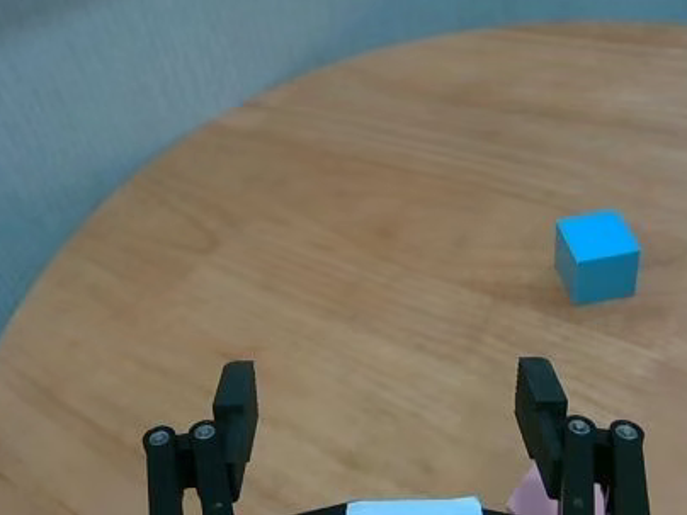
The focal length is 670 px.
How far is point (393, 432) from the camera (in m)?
0.286
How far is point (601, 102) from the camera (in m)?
0.447
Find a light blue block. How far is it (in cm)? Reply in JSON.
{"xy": [599, 249], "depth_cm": 30.7}
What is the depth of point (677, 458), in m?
0.256
